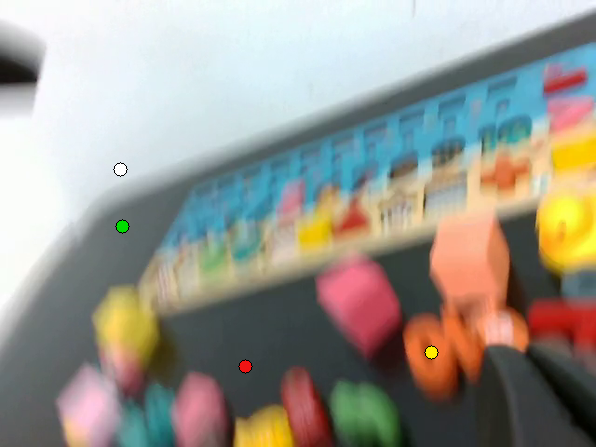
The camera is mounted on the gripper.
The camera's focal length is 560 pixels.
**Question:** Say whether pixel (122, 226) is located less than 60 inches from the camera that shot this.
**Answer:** Yes

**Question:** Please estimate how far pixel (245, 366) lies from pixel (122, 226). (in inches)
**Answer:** 12.6

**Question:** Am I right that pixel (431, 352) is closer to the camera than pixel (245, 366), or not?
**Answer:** Yes

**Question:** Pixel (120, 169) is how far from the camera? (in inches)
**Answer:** 28.8

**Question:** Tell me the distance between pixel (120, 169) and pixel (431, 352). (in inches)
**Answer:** 21.5

